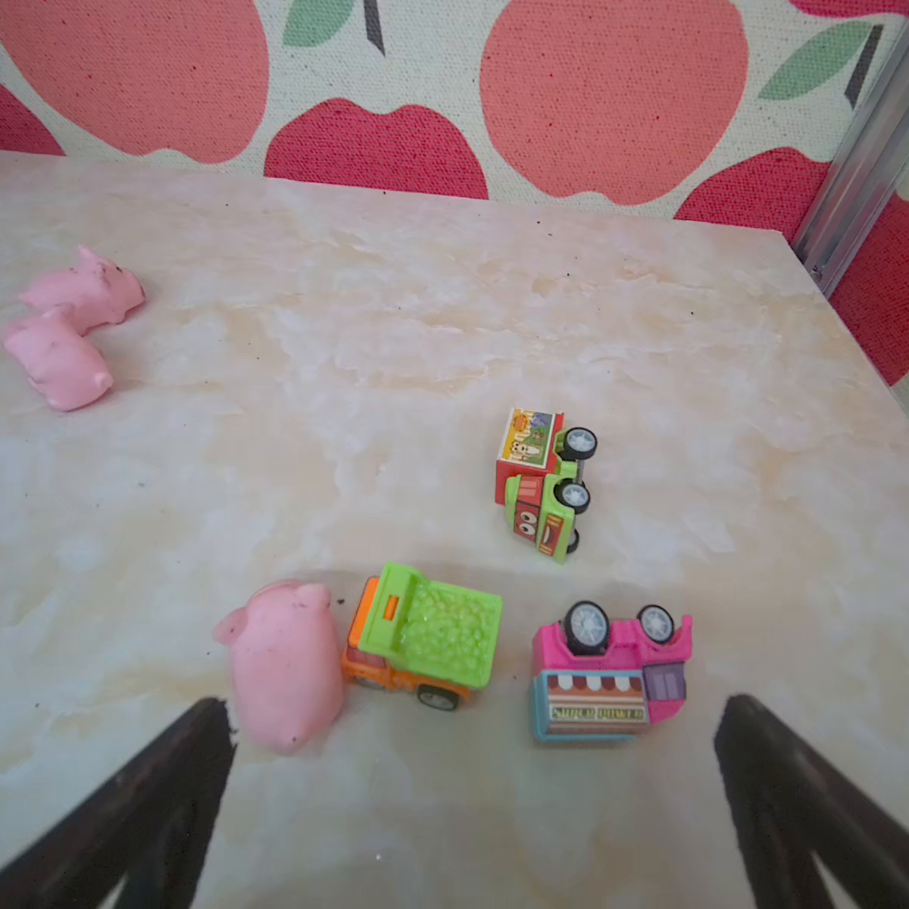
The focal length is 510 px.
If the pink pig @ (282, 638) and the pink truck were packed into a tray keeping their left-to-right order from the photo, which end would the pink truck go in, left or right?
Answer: right
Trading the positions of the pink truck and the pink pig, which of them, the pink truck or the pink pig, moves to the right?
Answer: the pink pig
